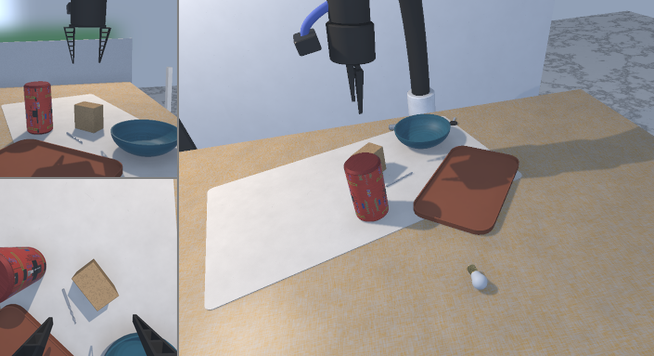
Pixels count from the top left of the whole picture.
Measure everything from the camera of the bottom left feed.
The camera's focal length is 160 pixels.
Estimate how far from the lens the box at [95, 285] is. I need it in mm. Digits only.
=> 228
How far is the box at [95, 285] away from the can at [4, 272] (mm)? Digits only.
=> 117
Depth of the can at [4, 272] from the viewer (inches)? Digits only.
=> 6.7
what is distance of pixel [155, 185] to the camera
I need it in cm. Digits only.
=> 26.5
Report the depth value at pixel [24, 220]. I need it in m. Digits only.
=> 0.283
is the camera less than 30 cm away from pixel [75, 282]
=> yes
